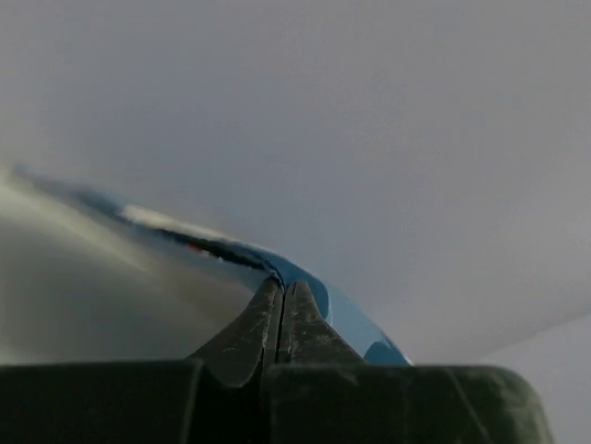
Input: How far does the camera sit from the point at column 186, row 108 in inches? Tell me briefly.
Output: About 18.0in.
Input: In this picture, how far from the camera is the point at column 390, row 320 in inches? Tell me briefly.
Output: Approximately 31.5in.
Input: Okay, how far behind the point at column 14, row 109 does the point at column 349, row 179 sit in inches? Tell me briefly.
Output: Close to 4.1in.
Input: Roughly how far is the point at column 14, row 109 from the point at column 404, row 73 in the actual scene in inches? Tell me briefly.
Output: approx 15.7in
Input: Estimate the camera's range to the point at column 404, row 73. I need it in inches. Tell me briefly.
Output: Roughly 17.6in.
